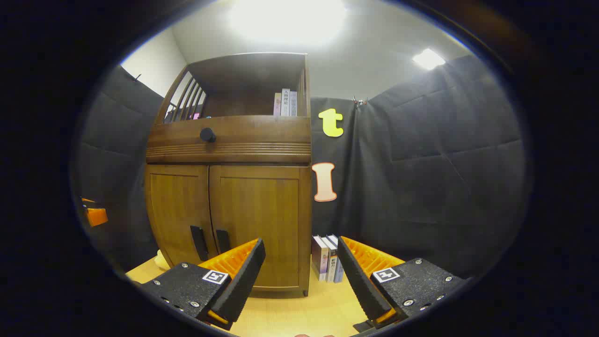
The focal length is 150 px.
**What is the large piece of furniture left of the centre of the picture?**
It is a wooden cabinet with doors below and an open shelf at the top.

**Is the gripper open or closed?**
The gripper is open, with a gap between its two fingers.

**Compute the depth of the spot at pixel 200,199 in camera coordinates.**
33.9 cm

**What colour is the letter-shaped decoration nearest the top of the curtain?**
It is yellow.

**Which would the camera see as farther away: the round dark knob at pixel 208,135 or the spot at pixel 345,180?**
the spot at pixel 345,180

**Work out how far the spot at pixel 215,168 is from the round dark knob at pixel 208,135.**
10.3 cm

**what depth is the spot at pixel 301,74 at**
54.0 cm

